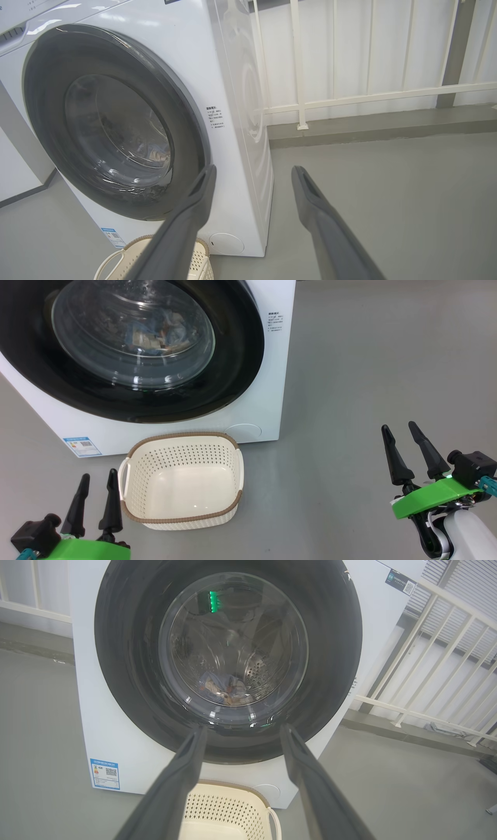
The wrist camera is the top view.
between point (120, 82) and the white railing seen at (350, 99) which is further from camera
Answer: the white railing seen at (350, 99)
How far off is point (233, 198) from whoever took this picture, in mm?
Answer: 459 mm
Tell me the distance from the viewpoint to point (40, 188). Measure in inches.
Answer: 51.6 in
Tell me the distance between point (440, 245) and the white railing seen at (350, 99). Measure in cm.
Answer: 77.1 cm
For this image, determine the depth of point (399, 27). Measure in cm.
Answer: 89.9 cm
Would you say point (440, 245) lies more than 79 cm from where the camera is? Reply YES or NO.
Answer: NO
